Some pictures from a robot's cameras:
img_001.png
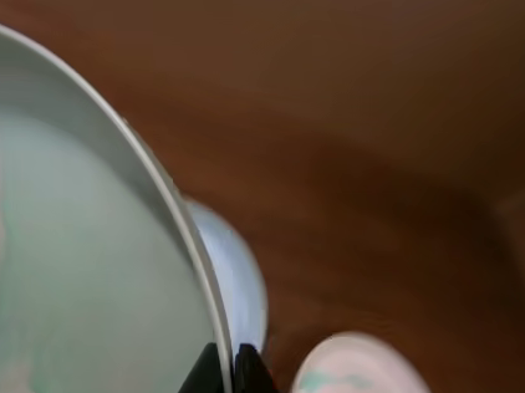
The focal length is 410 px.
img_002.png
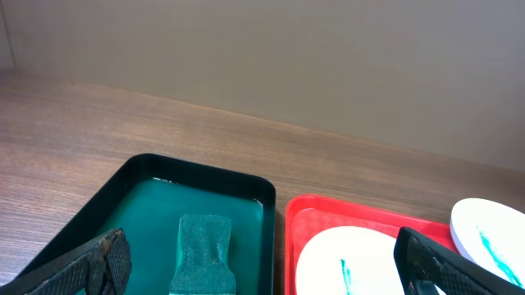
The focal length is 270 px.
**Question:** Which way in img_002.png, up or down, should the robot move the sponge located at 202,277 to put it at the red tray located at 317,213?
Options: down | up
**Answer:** up

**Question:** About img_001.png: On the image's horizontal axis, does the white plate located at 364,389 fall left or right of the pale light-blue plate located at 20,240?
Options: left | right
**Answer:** right

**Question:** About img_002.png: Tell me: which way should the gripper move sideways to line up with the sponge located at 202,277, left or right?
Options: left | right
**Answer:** left

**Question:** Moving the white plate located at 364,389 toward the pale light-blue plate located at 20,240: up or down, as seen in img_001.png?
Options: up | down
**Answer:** up

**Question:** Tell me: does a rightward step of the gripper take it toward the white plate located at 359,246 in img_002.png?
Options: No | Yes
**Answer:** Yes

